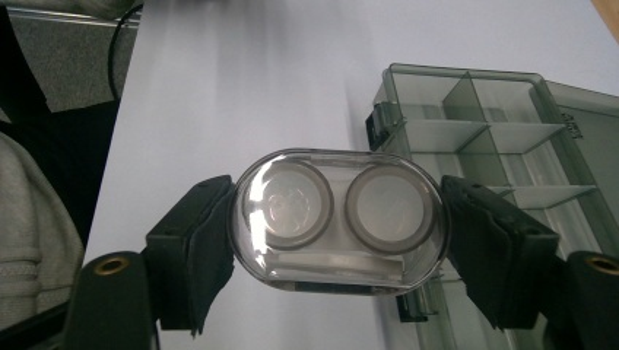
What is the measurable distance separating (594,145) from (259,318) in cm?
30.3

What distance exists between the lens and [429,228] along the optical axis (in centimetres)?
7.6

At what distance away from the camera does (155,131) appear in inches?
8.68

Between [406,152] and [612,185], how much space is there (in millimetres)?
194

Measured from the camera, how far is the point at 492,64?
309mm

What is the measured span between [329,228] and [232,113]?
0.182 meters

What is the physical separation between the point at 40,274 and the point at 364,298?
23.8 cm

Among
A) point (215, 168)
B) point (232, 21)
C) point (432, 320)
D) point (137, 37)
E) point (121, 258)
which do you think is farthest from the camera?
point (232, 21)

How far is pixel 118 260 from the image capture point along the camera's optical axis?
0.211ft

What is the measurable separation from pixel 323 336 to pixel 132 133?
0.182 meters

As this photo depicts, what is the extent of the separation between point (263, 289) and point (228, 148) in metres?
0.099

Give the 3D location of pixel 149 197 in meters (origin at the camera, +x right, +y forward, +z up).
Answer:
(-0.101, 0.201, -0.015)

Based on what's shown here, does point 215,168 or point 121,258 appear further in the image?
point 215,168

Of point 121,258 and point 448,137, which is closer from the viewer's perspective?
point 121,258

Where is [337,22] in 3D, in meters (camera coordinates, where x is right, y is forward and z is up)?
(0.027, 0.298, 0.143)

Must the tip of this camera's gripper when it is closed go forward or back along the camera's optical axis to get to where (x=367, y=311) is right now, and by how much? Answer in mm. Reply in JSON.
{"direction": "forward", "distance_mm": 81}

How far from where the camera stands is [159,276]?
0.064 meters

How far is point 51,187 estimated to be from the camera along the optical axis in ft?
0.883

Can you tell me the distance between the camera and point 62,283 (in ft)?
0.796

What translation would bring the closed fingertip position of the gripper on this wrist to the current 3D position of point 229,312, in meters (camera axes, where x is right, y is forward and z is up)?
(-0.054, 0.068, -0.072)

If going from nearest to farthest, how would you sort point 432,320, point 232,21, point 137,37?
1. point 432,320
2. point 137,37
3. point 232,21

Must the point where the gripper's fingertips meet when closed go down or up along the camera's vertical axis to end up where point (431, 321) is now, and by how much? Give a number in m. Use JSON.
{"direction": "down", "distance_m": 0.070}

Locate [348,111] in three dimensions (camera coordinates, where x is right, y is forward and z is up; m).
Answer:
(0.031, 0.255, 0.051)

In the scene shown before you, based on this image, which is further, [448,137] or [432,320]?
[448,137]

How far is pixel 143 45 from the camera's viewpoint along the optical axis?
0.250 metres

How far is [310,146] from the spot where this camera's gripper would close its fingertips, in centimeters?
12.7

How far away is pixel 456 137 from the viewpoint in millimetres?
230
